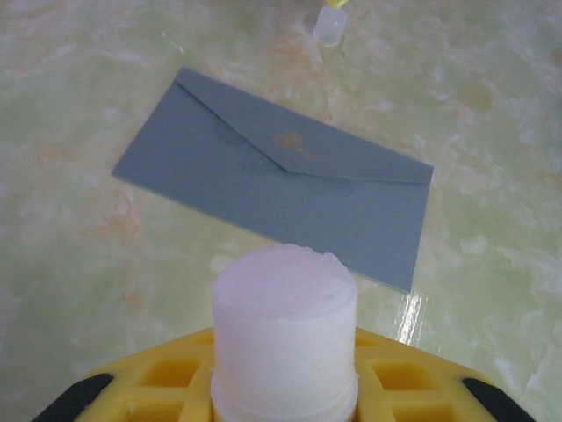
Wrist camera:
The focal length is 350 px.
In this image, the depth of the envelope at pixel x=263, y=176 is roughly 25.2 cm.
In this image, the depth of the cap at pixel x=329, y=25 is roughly 30.8 cm.
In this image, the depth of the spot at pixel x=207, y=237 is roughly 22.9 cm.
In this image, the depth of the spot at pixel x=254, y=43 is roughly 30.7 cm.
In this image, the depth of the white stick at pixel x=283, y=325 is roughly 4.9 cm.
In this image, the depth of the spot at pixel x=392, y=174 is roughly 27.5 cm.
